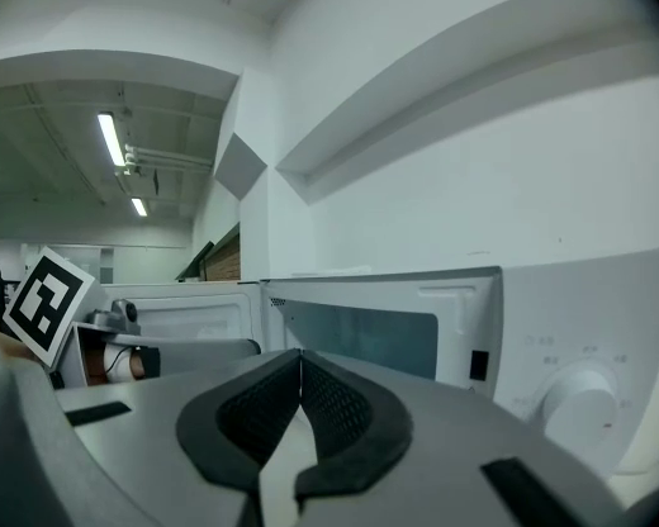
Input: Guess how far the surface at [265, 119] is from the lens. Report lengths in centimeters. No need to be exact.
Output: ~72 cm.
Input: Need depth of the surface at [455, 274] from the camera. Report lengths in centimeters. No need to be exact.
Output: ~12 cm.
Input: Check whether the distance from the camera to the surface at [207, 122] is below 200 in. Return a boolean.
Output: True
